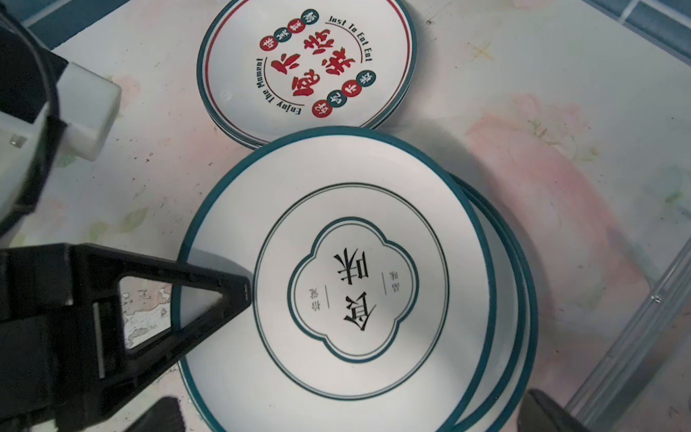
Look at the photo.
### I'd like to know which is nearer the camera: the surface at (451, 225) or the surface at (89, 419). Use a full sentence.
In the comparison between the surface at (451, 225) and the surface at (89, 419), the closer to the camera is the surface at (89, 419).

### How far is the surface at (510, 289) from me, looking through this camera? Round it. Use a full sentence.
As far as I can tell, the surface at (510, 289) is 23 centimeters from the camera.

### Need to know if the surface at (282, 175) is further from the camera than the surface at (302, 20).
no

